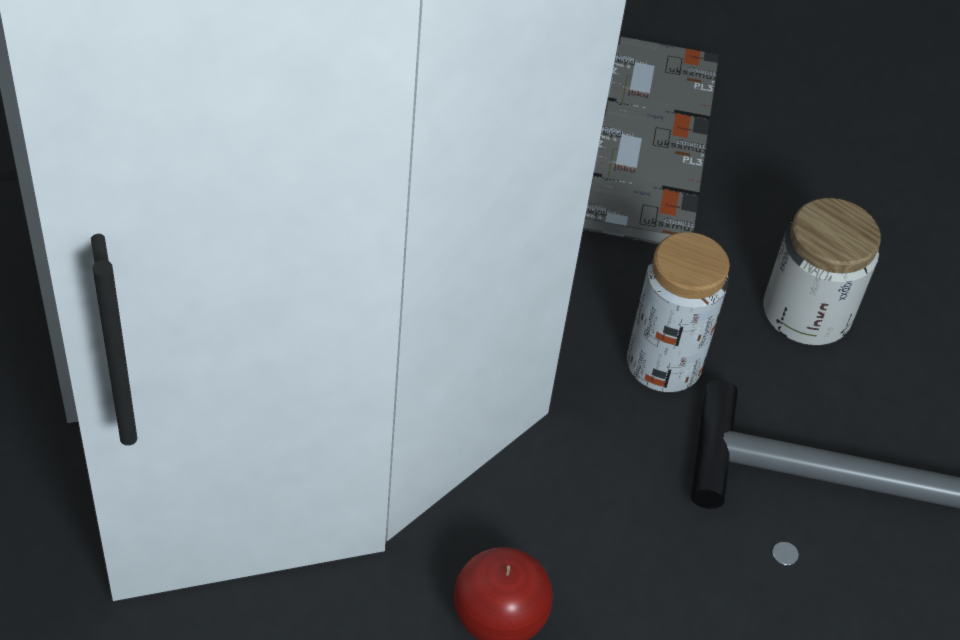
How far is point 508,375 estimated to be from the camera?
129.7 cm

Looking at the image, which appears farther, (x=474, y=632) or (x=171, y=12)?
(x=474, y=632)

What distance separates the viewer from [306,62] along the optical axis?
2.925 ft

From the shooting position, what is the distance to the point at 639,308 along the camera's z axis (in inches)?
54.67

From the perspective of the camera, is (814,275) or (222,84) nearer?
(222,84)

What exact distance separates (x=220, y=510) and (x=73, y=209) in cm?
34.2

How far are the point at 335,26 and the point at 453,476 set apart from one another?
1.783 feet

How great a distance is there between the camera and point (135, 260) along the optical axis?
980mm

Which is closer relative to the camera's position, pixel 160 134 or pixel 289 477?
pixel 160 134

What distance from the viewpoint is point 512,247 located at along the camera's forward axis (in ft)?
3.81

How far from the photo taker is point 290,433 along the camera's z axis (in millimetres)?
1157

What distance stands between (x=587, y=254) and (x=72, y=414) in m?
0.47

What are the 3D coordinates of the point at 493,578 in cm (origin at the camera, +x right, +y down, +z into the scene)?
(1.0, 18.7, 123.7)

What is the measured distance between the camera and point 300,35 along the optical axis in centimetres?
87.6

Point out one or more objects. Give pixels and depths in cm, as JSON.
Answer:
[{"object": "jar", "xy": [822, 271], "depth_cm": 140.2}]

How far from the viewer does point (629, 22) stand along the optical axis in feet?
5.62

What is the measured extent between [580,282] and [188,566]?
1.450 feet

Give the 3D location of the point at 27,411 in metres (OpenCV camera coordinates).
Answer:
(-0.363, 0.073, 1.373)
